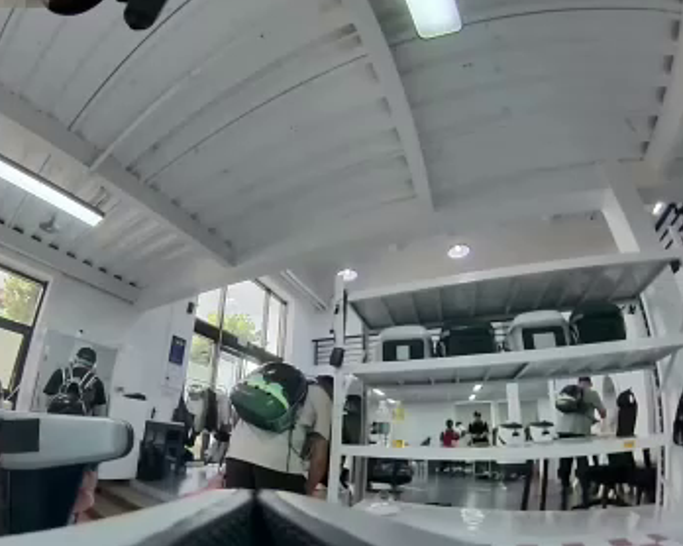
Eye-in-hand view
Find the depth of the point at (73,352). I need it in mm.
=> 2306 mm
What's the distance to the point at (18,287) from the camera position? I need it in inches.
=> 92.5 in
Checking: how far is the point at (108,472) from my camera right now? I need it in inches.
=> 86.0 in
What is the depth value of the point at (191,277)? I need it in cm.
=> 335.6 cm
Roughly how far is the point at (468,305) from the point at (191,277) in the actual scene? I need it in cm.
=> 300.7 cm
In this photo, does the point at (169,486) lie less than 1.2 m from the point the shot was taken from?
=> No
